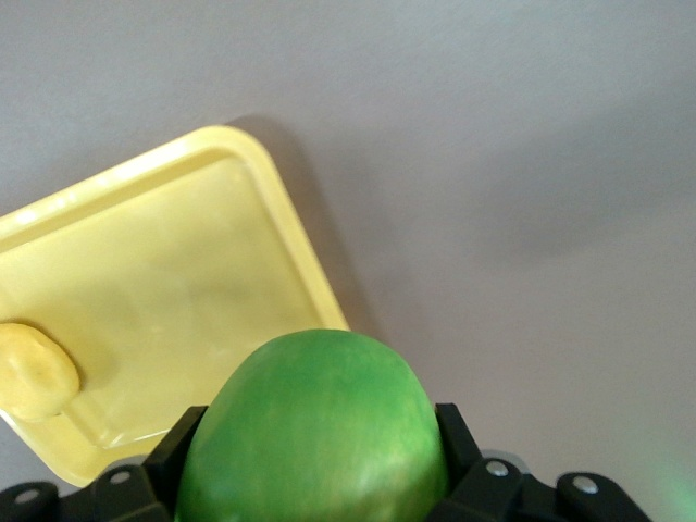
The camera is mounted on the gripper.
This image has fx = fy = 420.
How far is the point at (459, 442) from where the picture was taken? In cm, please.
12.2 cm
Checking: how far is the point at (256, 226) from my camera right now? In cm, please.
32.2 cm
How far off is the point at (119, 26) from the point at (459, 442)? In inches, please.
12.4 in
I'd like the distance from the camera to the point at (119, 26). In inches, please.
10.8 in
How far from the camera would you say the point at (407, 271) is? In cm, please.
33.6 cm
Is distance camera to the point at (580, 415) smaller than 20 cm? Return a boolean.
false
